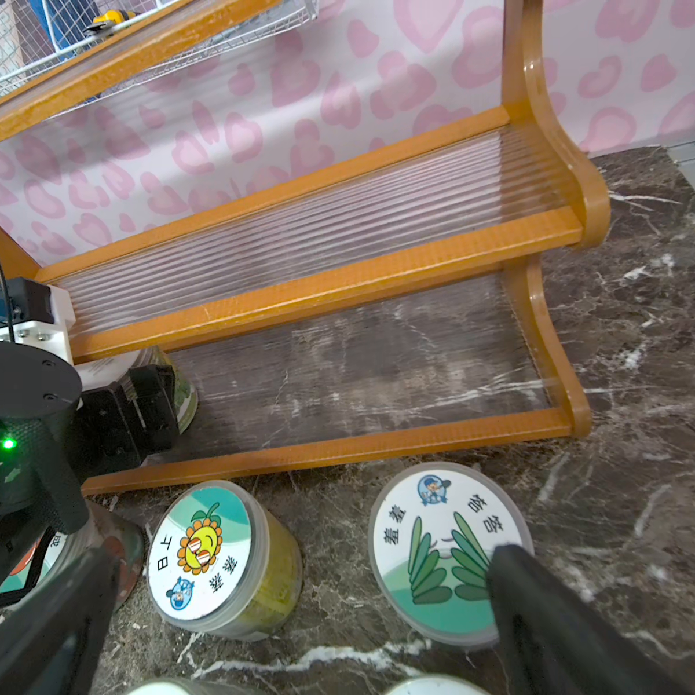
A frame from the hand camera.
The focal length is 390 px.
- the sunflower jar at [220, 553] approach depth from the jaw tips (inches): 4.2
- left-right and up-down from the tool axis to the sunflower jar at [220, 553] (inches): left: 2.0, down: 5.3
